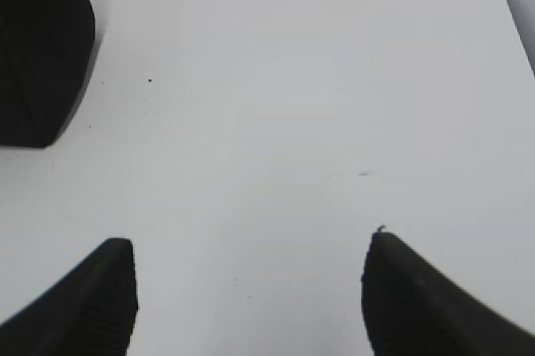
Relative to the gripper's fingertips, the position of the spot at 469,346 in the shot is lower.
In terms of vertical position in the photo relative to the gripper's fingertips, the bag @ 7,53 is further up.
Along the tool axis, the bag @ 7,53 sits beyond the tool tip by 268 millimeters.
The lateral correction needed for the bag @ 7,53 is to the left.
